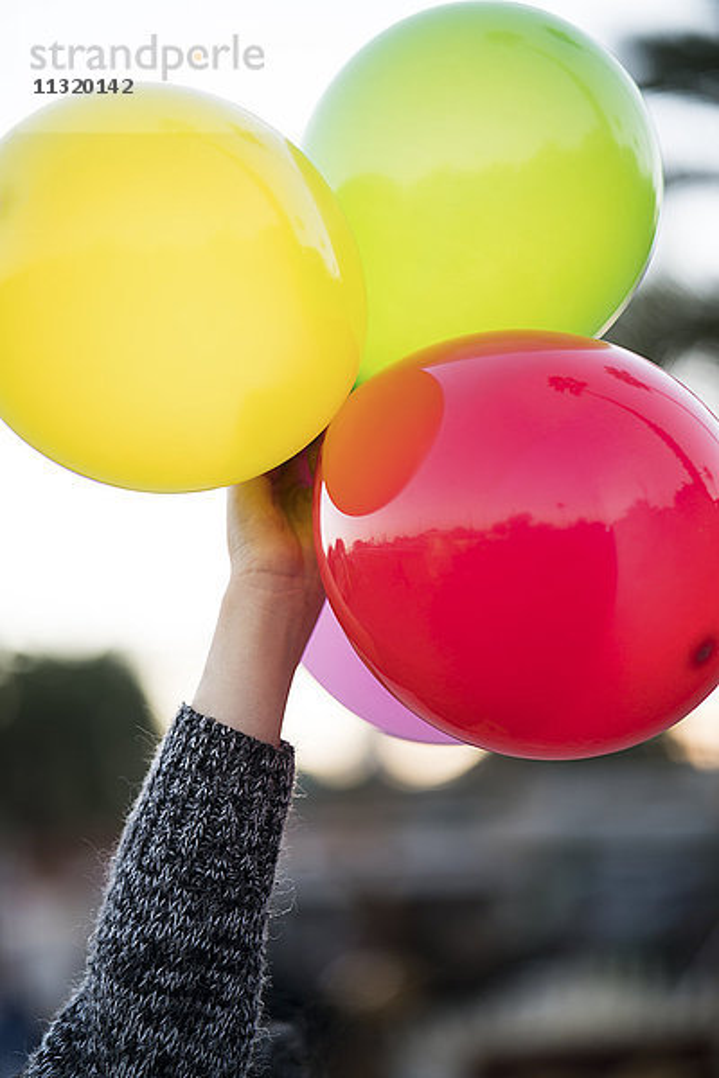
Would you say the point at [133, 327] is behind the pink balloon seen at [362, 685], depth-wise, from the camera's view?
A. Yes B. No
B
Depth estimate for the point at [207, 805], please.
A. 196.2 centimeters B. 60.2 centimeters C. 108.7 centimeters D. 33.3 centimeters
C
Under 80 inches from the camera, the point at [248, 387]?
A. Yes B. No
A
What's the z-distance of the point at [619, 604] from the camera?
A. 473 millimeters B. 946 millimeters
B
